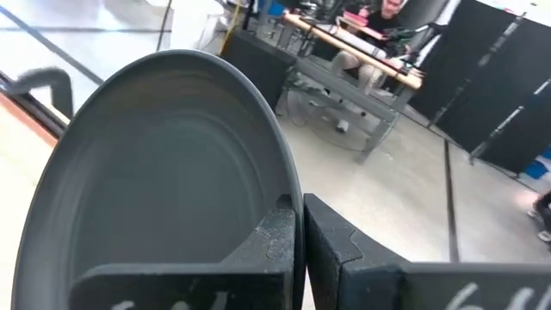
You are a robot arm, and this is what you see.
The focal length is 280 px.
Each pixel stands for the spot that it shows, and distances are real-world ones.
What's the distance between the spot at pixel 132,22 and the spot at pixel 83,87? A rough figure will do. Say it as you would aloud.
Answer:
One hundred seventy-three centimetres.
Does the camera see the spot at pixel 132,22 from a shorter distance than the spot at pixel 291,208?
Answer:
No.
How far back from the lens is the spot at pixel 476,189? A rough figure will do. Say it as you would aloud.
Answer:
Three hundred thirty-six centimetres.
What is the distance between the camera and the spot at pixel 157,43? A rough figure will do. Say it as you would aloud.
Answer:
Three hundred nine centimetres.
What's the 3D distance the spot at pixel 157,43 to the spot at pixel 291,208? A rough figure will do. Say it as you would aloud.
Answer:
Three hundred fifty-one centimetres.
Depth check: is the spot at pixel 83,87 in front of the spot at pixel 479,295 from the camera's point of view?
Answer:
No.
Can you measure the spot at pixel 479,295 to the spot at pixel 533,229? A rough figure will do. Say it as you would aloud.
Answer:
Four hundred seventeen centimetres.
